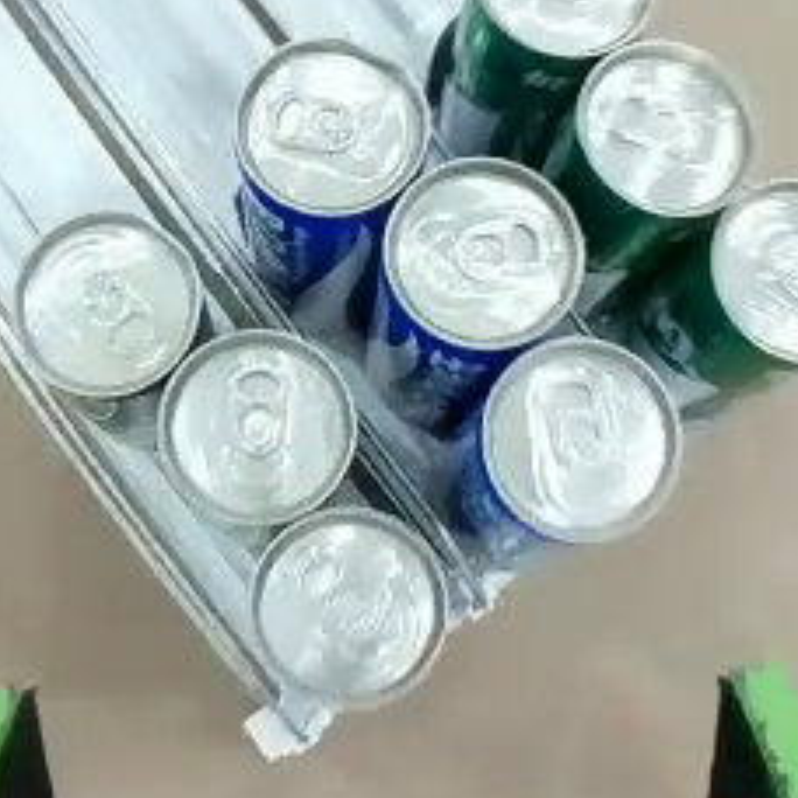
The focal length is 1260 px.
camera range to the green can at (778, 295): 13in.
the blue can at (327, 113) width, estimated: 2in.
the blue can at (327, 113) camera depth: 13in.
